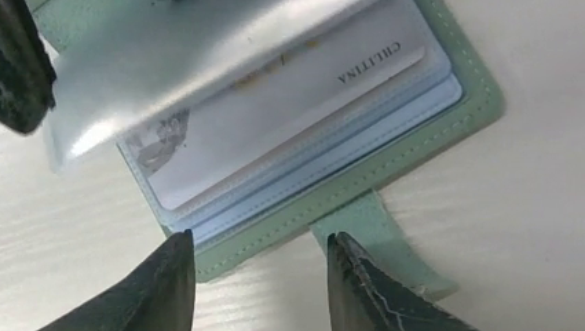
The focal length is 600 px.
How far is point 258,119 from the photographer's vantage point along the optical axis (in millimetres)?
177

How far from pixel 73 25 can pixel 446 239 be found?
13.3 cm

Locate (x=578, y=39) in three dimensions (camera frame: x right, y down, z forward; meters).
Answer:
(0.074, -0.032, 0.157)

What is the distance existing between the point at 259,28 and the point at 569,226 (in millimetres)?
96

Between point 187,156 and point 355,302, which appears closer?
point 355,302

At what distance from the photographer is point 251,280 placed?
180 mm

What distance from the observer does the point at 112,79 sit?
144 mm

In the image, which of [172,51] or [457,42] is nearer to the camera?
[172,51]

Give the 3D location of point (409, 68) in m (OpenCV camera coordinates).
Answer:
(0.032, -0.027, 0.166)

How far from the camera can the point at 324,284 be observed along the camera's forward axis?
6.89 inches

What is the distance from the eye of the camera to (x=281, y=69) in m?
0.174

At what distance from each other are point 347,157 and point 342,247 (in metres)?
0.047

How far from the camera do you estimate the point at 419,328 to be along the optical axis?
0.281ft

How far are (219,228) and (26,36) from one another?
10.1 centimetres

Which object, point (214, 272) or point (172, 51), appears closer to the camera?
point (172, 51)

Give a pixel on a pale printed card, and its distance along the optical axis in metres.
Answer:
[291, 112], 0.175 metres

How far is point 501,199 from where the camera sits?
6.41 inches

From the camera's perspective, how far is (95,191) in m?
0.192
